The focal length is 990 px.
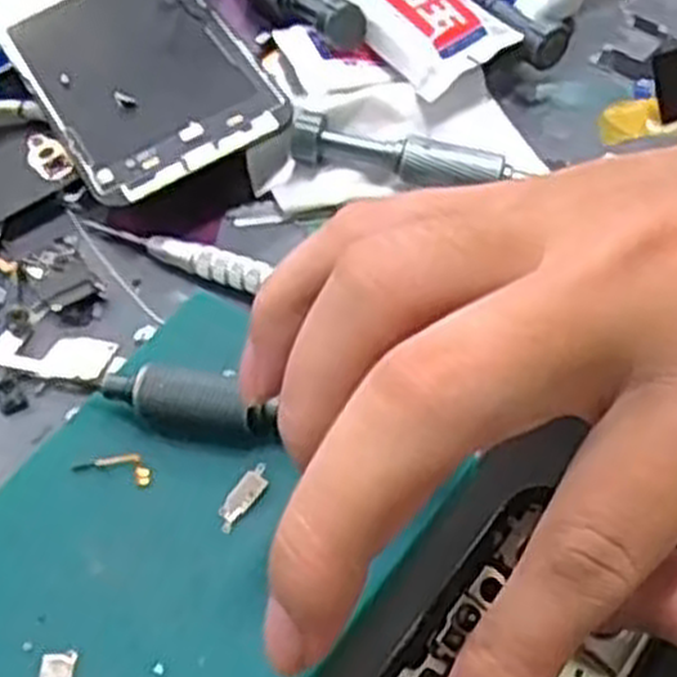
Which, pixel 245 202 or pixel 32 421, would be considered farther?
pixel 245 202

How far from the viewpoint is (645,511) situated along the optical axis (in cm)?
17.3

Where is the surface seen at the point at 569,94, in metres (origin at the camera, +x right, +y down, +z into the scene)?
(0.087, -0.091, 0.378)

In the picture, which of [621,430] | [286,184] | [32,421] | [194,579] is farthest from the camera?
[286,184]

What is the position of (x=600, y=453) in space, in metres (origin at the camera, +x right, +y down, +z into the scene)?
(0.048, 0.021, 0.177)

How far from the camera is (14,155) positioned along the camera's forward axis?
0.383 meters

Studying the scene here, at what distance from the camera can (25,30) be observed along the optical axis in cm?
39.9

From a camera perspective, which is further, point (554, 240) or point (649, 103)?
point (649, 103)

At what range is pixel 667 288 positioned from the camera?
0.563ft

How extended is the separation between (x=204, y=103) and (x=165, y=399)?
0.125 meters

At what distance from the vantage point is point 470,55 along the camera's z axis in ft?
1.194

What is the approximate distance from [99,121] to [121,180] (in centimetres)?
3.0

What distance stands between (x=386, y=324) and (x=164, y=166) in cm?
20.0

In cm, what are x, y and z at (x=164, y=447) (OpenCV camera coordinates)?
(-5.0, 3.2, 29.0)

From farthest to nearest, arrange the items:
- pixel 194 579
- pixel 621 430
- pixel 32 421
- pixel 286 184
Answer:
pixel 286 184 → pixel 32 421 → pixel 194 579 → pixel 621 430

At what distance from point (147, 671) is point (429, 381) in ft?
0.458

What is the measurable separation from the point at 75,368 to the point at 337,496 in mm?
192

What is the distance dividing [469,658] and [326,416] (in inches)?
2.34

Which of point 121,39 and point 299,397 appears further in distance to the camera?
point 121,39

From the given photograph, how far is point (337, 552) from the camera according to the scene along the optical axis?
0.159m

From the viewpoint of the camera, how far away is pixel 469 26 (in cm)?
36.6

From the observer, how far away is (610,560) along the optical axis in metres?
0.175

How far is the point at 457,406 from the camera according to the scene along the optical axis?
15.5cm
